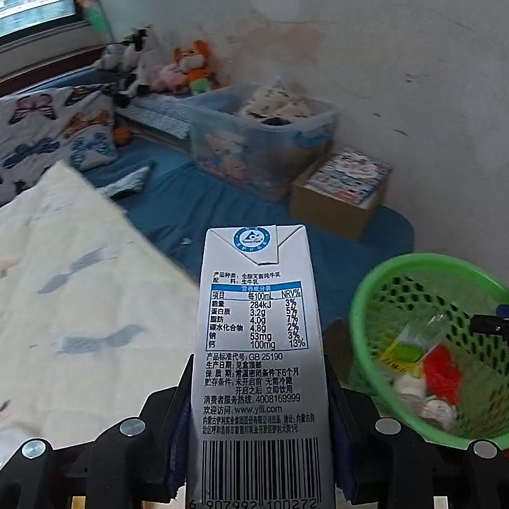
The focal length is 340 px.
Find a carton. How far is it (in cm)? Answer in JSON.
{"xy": [261, 367], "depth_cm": 10.0}
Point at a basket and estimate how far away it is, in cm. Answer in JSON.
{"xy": [373, 291], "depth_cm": 37.3}
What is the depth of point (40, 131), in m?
1.076
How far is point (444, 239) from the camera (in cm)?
90.9
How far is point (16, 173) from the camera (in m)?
1.050
